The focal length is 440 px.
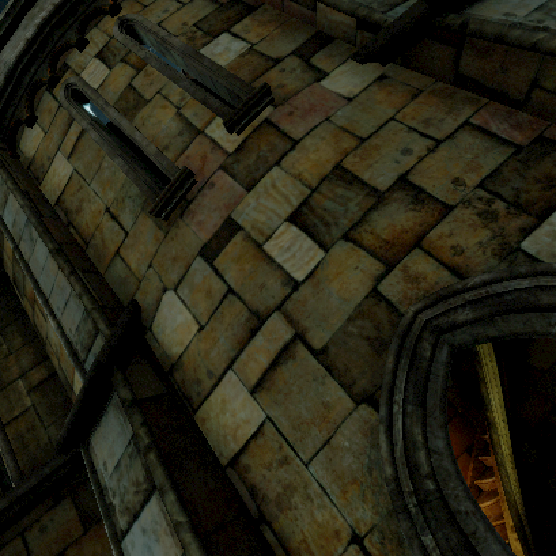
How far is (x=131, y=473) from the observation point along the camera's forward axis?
9.92 feet

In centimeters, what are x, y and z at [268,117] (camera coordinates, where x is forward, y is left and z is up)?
(372, 9, 141)

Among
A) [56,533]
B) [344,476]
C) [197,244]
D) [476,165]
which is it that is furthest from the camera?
[56,533]

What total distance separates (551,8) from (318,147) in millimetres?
1720

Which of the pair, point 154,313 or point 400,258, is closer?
point 400,258

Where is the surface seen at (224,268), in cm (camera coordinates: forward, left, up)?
(342, 43, 9)

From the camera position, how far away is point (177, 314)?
3653 millimetres

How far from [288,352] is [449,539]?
50.5 inches

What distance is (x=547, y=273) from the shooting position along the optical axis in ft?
8.15

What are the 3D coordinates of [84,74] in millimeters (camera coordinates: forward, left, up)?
(4822, 2310, 2438)

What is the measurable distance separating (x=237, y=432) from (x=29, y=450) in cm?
337

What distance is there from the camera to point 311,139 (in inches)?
137

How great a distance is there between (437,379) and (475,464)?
8788 mm

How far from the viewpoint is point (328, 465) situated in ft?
9.11

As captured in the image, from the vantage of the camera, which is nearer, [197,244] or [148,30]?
[197,244]

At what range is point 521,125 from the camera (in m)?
3.07

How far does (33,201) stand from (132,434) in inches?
122

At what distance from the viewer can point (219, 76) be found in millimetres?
4039

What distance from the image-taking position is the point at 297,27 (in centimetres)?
416

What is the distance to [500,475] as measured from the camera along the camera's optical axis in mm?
8044

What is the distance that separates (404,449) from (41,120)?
535 cm

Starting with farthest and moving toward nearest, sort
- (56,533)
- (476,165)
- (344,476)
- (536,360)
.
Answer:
(536,360), (56,533), (476,165), (344,476)

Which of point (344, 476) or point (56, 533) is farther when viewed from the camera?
point (56, 533)
